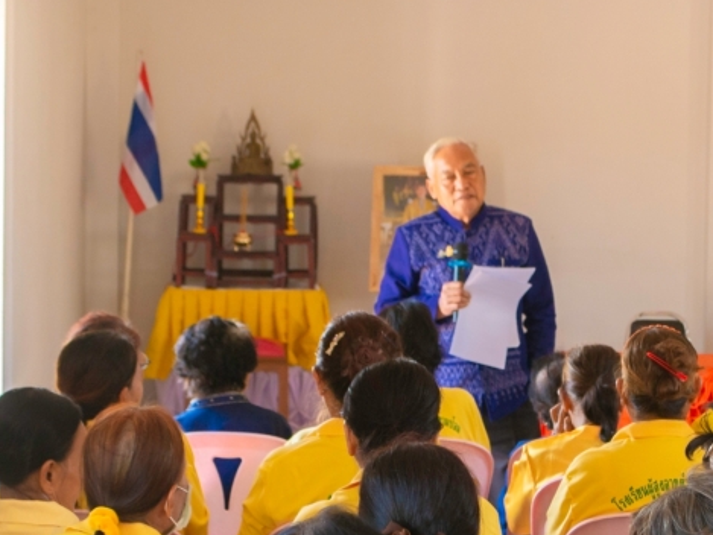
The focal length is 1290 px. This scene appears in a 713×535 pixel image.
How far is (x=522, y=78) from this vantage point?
21.7 feet

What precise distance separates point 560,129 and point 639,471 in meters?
4.04

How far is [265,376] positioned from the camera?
6.50 meters

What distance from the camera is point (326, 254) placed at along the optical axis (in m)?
6.70

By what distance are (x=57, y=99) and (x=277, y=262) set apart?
49.6 inches

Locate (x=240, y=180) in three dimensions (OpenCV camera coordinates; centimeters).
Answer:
(-56, -43, 636)

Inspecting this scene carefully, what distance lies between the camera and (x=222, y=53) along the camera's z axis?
6645 millimetres

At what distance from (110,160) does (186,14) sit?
2.74ft

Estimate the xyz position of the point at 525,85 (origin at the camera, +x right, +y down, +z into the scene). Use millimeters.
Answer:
(873, -941, 6607)

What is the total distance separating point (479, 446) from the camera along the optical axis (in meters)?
3.35

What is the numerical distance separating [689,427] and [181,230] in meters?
3.87

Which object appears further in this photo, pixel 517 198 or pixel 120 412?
pixel 517 198

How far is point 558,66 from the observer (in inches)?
260

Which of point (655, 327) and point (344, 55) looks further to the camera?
point (344, 55)

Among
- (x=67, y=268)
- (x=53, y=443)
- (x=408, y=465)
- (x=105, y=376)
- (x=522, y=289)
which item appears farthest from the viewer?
(x=67, y=268)

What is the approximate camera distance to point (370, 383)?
2.61 m

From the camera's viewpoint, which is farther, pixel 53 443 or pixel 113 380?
pixel 113 380

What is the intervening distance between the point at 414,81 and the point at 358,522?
17.3 feet

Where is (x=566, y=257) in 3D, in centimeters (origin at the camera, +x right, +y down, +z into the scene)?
(109, -5, 664)

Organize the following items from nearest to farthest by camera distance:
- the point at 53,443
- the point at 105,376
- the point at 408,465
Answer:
the point at 408,465 < the point at 53,443 < the point at 105,376

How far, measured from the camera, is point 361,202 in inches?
263

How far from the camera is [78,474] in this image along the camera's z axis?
2.62 m

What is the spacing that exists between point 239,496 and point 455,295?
45.3 inches
